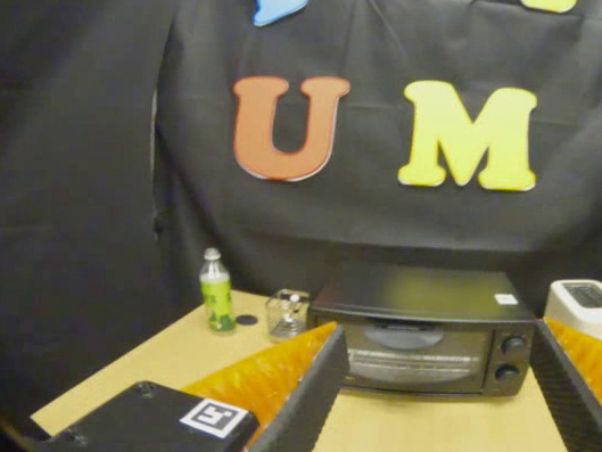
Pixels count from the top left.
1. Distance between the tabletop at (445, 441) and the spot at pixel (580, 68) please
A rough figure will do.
41 inches
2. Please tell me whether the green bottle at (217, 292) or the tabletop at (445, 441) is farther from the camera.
the green bottle
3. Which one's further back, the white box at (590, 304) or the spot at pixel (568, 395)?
the white box at (590, 304)
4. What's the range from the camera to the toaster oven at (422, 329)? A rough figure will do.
19 inches
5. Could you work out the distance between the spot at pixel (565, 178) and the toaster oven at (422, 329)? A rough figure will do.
25 inches
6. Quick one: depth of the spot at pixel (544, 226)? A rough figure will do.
30 inches
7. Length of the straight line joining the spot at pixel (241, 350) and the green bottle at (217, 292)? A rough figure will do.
5 inches
